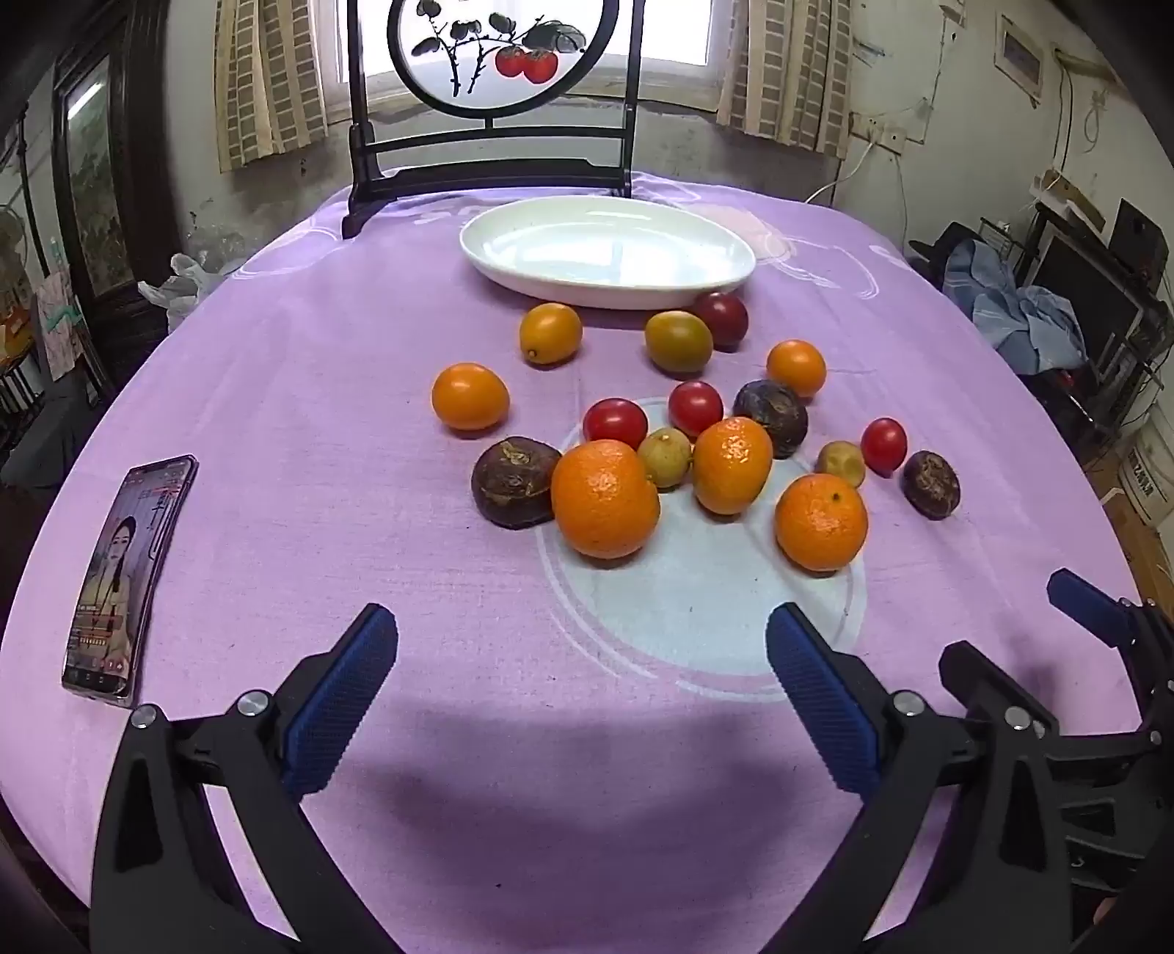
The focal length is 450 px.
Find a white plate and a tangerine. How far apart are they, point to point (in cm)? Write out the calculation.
White plate: at (572, 249), depth ≈ 38.3 cm
Tangerine: at (605, 501), depth ≈ 15.9 cm
Offset across the image ≈ 22.5 cm
Depth offset = 38.3 - 15.9 = 22.4 cm
Total distance = sqrt(offset across the image^2 + depth offset^2) = sqrt(22.5^2 + 22.4^2) = 31.7 cm
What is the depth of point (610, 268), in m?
0.356
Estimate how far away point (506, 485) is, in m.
0.180
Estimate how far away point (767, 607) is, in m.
0.170
